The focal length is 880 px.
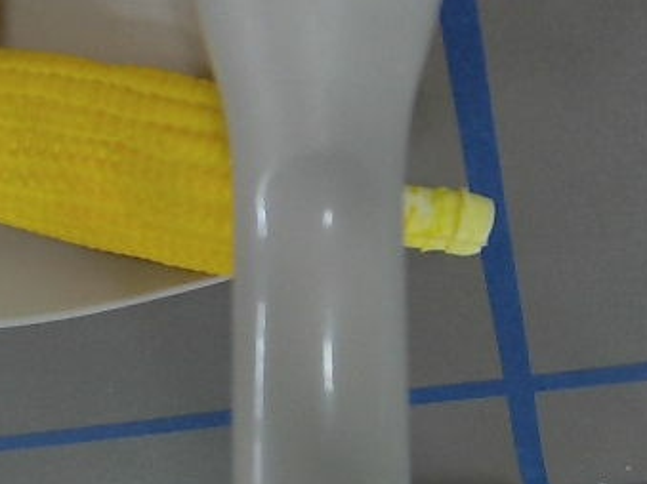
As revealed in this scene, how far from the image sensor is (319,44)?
130mm

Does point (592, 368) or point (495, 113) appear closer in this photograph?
point (495, 113)

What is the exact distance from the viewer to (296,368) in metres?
0.127

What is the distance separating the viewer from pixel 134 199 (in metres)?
0.216

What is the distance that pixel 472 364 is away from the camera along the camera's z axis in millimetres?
328

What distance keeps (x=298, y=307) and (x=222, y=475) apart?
0.906 feet

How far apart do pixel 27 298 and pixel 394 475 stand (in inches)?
5.78

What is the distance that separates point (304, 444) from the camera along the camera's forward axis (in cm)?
12.6

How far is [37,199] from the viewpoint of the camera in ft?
0.721

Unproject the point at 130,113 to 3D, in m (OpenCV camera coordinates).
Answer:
(-0.047, -0.032, 0.213)

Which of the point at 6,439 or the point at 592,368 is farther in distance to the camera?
the point at 6,439

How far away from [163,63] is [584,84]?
11.6cm

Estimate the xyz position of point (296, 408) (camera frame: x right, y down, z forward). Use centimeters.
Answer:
(-0.4, 2.4, 12.6)

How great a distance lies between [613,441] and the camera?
0.355m

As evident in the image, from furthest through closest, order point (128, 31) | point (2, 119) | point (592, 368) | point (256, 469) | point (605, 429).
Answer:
1. point (605, 429)
2. point (592, 368)
3. point (128, 31)
4. point (2, 119)
5. point (256, 469)

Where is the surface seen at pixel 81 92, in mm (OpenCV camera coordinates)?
(-60, -37, 214)

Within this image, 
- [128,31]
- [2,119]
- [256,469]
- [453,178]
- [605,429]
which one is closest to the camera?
[256,469]

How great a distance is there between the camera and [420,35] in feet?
0.458

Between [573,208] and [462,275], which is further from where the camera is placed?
[462,275]

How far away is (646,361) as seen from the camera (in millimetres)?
323

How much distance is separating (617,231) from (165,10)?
154 mm

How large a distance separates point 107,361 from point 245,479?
219 millimetres

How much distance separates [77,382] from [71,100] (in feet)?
0.540
